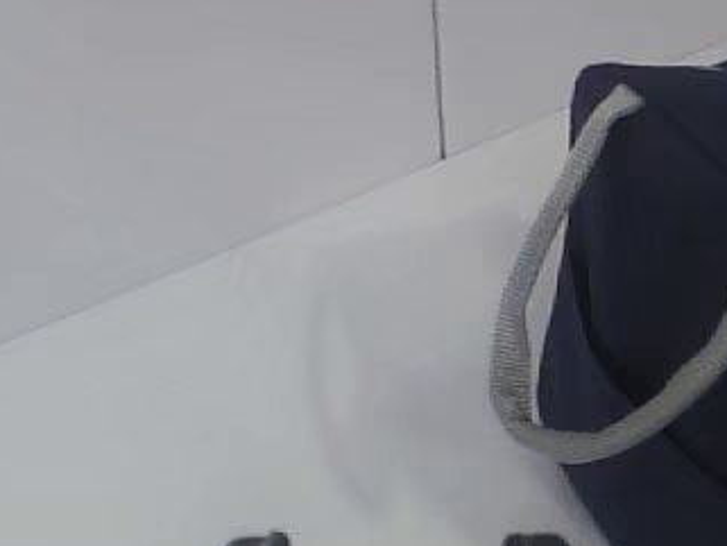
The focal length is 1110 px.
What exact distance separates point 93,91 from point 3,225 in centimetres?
9.1

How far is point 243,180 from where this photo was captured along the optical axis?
2.252ft

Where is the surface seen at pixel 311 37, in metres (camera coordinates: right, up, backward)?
(-0.030, 0.137, -0.654)

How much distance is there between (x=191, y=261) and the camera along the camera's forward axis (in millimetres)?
702

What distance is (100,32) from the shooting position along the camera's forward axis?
1.935 feet

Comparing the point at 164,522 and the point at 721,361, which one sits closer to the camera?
the point at 721,361

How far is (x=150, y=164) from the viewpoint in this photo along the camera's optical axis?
64.8 cm

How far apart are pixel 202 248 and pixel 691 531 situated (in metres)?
0.384

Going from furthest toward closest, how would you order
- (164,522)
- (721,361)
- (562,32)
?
(562,32) → (164,522) → (721,361)

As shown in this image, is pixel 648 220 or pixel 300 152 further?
pixel 300 152

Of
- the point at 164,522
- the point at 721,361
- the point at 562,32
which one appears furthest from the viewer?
the point at 562,32

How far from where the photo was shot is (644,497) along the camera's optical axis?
43.5cm

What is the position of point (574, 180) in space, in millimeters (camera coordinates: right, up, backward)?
(79, 35, -418)

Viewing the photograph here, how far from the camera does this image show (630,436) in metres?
0.391

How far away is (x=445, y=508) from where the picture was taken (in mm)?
541

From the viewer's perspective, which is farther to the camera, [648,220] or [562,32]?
[562,32]

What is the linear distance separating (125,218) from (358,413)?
186mm

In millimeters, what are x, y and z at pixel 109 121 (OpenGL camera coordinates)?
(-140, 83, -620)

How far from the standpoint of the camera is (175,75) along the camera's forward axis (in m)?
0.625

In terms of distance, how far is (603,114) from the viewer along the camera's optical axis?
401mm

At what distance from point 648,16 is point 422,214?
0.728 feet

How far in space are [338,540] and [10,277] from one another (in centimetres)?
25.4

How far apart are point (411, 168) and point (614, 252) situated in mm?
347
